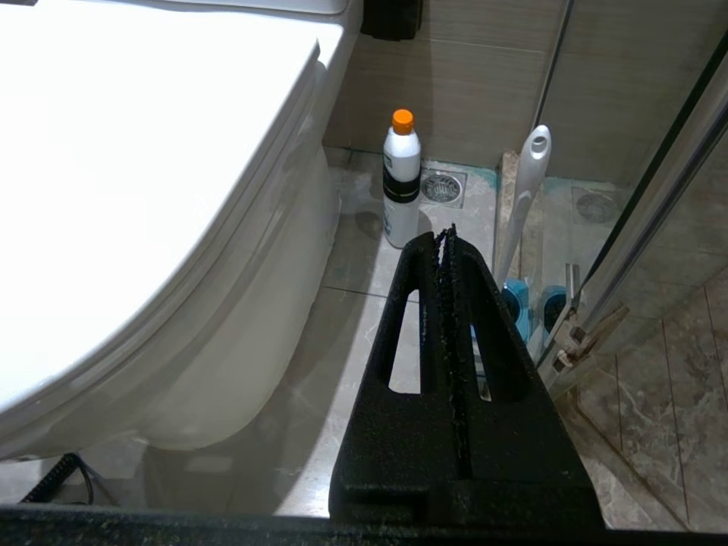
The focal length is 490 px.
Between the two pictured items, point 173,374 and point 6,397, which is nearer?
point 6,397

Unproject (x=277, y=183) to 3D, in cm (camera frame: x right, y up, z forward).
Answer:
(-8.6, 9.0, 49.7)

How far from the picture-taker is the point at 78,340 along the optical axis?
34.0 centimetres

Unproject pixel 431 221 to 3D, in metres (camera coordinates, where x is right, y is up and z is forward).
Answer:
(0.138, 0.105, 0.968)

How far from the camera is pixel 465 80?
890 millimetres

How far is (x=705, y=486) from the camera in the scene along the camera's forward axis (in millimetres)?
662

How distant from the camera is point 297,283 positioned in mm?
778

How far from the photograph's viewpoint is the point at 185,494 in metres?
0.695

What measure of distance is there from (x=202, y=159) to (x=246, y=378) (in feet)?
1.186

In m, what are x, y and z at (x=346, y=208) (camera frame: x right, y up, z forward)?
(-0.032, 0.131, 0.996)

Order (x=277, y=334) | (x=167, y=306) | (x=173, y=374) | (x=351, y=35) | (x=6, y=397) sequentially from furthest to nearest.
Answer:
(x=277, y=334) → (x=351, y=35) → (x=173, y=374) → (x=167, y=306) → (x=6, y=397)

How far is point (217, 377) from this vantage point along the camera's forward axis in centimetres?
62.0

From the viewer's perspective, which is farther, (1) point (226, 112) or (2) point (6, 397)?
(1) point (226, 112)

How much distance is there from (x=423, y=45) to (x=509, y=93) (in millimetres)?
184

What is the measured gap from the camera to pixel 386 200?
2.759ft

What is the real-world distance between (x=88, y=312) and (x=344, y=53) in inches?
17.79

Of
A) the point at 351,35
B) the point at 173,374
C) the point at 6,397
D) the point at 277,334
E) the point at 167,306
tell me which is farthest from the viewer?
the point at 277,334

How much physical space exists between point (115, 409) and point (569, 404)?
61.6 centimetres

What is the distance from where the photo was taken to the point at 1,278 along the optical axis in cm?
36.9

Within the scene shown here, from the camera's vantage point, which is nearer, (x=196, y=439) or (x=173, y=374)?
(x=173, y=374)

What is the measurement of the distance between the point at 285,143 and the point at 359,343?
414 mm

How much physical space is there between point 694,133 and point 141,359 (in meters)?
0.405

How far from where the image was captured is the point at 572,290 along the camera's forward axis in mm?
466
